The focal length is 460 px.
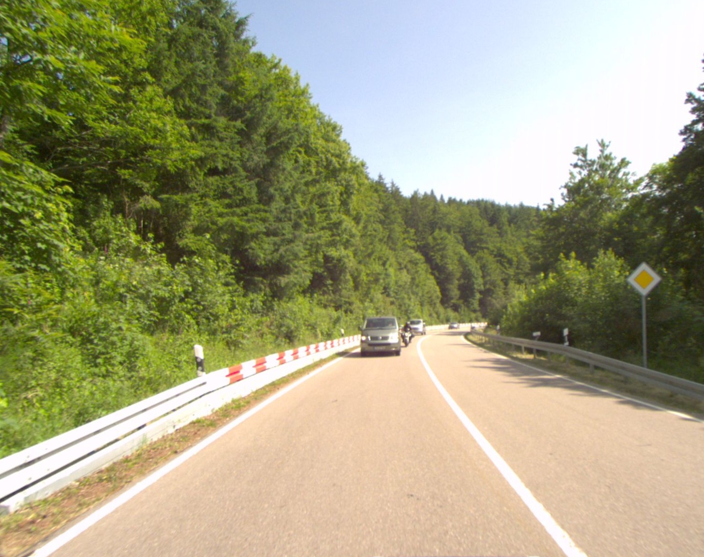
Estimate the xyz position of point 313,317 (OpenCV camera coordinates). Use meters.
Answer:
(-2.57, 2.81, 32.17)

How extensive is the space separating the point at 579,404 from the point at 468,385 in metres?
3.16

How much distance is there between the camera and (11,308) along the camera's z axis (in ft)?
24.8

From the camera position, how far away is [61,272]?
31.4 feet

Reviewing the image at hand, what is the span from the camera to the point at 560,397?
9505mm

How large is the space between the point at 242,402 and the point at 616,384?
906 centimetres

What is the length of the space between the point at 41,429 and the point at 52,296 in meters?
3.85

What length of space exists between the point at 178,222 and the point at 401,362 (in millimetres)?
9700

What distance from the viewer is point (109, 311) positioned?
37.4 ft

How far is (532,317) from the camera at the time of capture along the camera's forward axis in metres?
24.3

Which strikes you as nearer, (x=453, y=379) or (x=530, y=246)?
(x=453, y=379)

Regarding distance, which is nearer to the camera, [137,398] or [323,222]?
[137,398]

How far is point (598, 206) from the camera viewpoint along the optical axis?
52.9 meters

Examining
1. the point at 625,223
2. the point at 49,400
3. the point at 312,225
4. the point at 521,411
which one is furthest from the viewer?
the point at 625,223

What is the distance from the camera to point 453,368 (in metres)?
15.6

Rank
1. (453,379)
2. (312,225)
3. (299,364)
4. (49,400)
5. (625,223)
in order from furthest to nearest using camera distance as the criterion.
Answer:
(625,223) > (312,225) > (299,364) > (453,379) > (49,400)

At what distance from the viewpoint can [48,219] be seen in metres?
9.99

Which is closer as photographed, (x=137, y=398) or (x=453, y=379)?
(x=137, y=398)

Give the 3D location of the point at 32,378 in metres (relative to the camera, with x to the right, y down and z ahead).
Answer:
(-4.72, 1.50, 7.06)

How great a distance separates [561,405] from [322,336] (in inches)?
936

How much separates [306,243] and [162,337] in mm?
15374

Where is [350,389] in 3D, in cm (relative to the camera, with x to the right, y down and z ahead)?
(-1, 282, 1151)

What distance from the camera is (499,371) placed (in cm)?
1461
